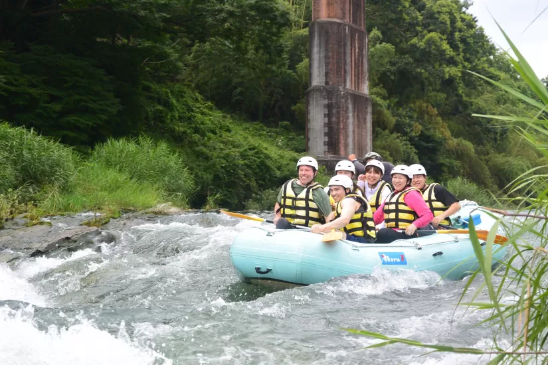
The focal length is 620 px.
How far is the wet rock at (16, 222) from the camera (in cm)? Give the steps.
Edge pixels: (0, 228), (29, 220)
True span ~ 43.7 cm
Span in pixels = sqrt((29 - 0)**2 + (228 - 220)**2) = 30 px
Depth = focal length * true span / span in pixels = 620 * 43.7 / 30 = 903.1 cm
